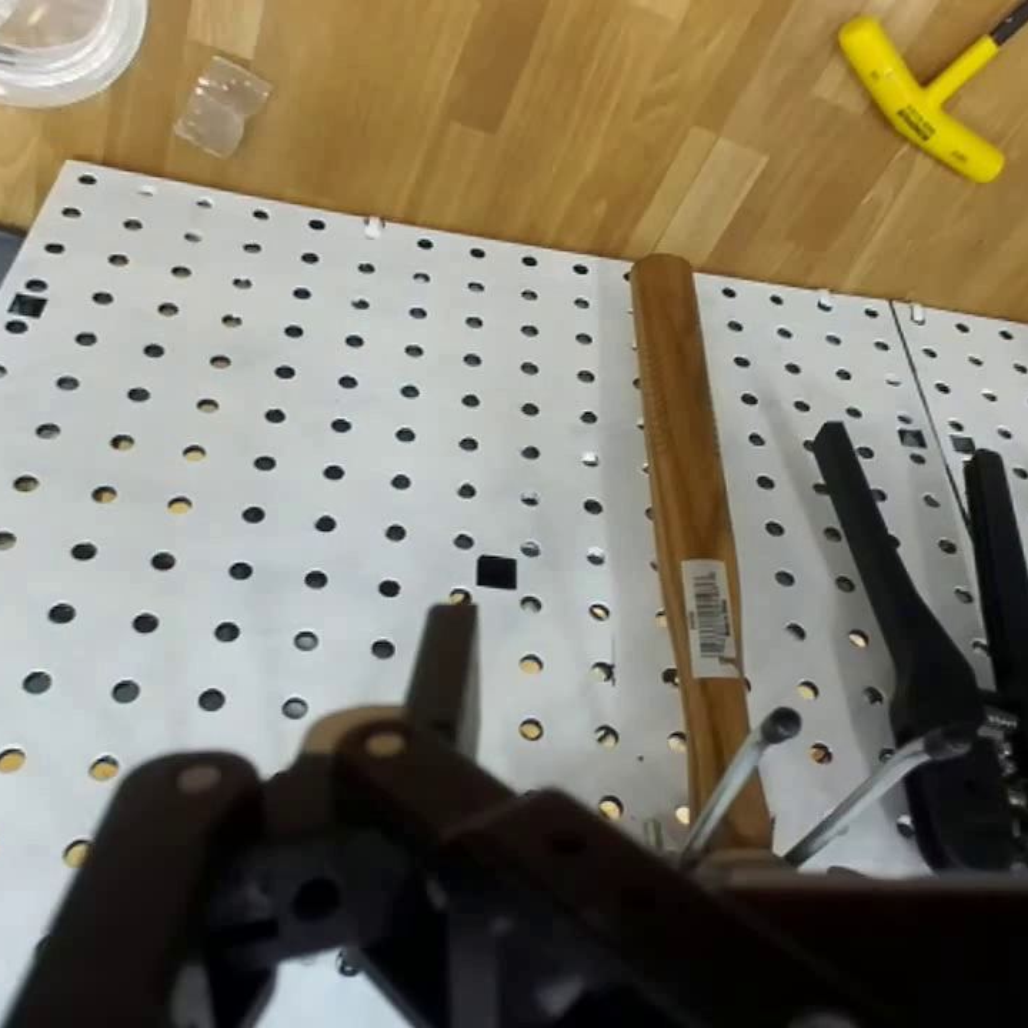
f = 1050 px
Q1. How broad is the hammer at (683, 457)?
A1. 1 inch

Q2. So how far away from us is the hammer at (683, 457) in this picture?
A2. 16 inches

